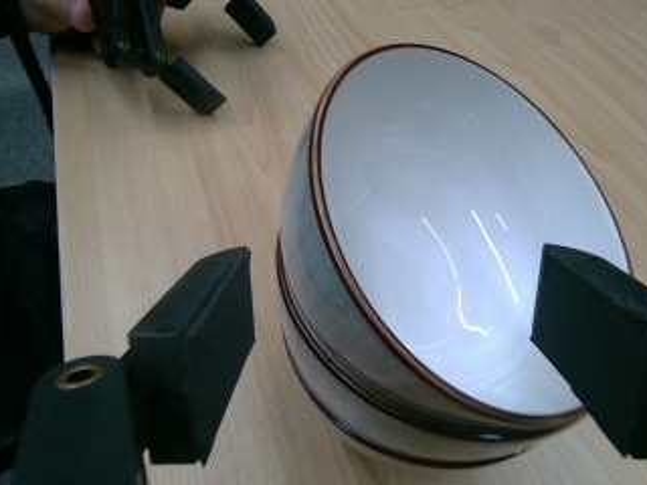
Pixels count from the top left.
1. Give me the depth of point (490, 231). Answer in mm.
About 168 mm.
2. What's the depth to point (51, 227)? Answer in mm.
About 339 mm.
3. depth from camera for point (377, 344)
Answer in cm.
About 10.0 cm.
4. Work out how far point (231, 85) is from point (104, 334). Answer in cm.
About 20.5 cm.
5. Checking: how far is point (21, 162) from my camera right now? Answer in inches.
About 41.4 in.
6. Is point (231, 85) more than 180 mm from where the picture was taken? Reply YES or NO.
YES.
